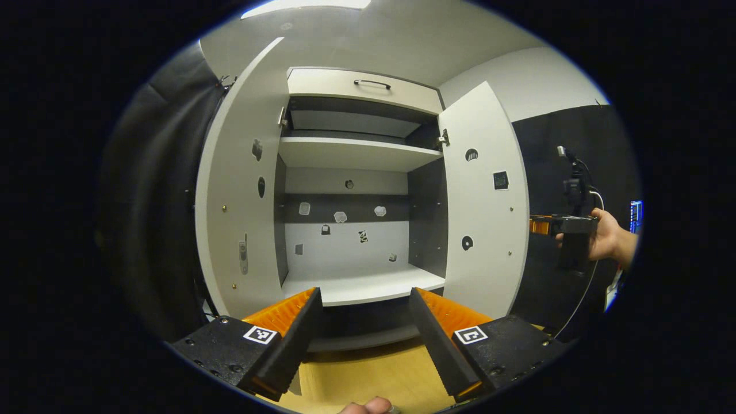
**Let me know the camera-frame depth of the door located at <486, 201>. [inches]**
Maybe 13.7 in.

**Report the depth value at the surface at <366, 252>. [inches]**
The depth is 26.2 in.

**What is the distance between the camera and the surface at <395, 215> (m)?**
I'd estimate 0.709 m.

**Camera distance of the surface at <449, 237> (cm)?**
It's about 47.0 cm away.

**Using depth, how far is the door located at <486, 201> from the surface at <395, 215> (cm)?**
Straight line: 39.5 cm.

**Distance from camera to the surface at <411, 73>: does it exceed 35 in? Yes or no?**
Yes

